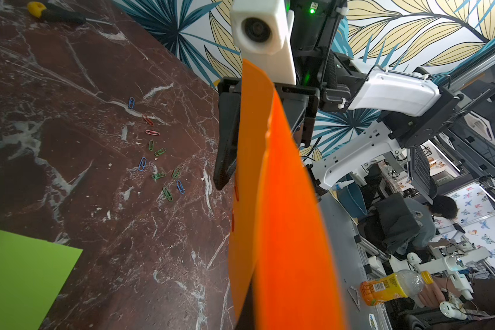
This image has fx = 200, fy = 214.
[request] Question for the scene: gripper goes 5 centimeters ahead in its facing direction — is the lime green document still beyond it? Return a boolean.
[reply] True
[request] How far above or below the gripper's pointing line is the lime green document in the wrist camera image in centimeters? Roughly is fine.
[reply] Down by 11 centimeters.
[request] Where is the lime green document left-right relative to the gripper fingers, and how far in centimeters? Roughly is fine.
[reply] Left by 24 centimeters.
